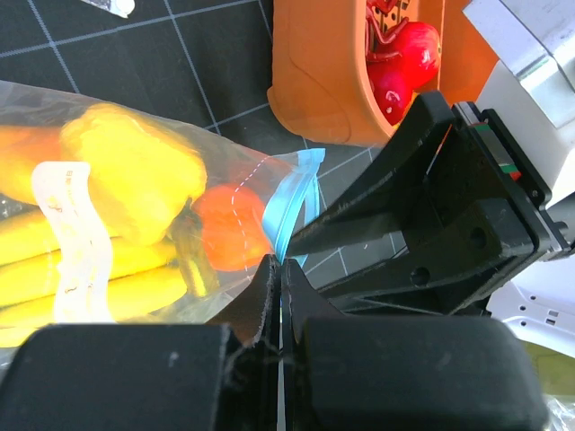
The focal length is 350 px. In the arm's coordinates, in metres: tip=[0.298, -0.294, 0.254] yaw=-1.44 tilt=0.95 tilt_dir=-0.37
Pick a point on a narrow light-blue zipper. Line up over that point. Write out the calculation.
Narrow light-blue zipper: pixel (292, 202)
Where the gripper would land: (176, 228)
Offset right in the image: about 0.003 m
Offset up in the image: about 0.024 m
Image right, in the arm's axes = (cos(yaw), sin(yaw)) = (cos(-1.44), sin(-1.44)) = (0.130, -0.991)
Image up, in the arm's axes = (-sin(yaw), cos(yaw)) = (0.991, 0.130)
Move = offset right * image right + offset up * image up = 0.003 * (0.130, -0.991) + 0.024 * (0.991, 0.130) = (0.024, 0.000) m
Goal = tip + move = (0.298, -0.294) + (0.024, 0.000) = (0.322, -0.294) m
Distance to move = sqrt(0.024^2 + 0.000^2) = 0.024 m
Lined up before the move (within 0.02 m)? 0.024 >= 0.02, so no
